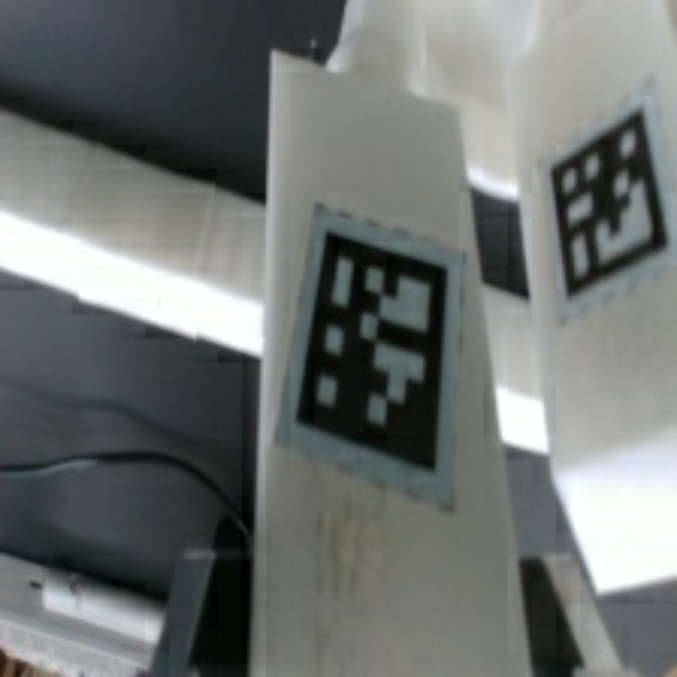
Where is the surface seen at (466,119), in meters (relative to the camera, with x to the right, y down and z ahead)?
(0.040, -0.039, 0.153)

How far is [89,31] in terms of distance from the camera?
0.591ft

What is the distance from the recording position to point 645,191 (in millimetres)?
103

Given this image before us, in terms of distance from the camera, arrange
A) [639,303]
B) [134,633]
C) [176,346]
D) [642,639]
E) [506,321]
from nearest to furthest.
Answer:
[639,303] → [506,321] → [176,346] → [642,639] → [134,633]

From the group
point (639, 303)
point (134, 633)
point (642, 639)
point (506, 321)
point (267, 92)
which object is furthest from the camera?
point (134, 633)

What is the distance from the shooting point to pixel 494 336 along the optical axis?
20.0 centimetres

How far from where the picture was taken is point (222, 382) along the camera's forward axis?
0.894ft

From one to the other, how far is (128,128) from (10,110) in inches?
2.07

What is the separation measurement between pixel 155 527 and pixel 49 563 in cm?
14.4

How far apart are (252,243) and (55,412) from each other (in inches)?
7.67

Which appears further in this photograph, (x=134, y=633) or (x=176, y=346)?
(x=134, y=633)

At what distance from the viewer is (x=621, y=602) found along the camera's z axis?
0.327 meters

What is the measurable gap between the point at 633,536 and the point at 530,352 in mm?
93

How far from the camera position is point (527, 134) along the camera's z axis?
12.5cm

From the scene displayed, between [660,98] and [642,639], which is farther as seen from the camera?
[642,639]

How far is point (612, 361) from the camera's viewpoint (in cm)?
10.1

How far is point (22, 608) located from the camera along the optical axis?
431 millimetres

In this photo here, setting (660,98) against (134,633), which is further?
(134,633)

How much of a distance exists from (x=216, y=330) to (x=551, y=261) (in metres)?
0.132

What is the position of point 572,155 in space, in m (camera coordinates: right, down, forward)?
(0.055, -0.024, 0.115)

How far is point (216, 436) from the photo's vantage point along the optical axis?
0.983 feet

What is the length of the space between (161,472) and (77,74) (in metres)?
0.182

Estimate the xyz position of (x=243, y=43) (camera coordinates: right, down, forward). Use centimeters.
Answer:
(-3.6, -5.9, 17.4)
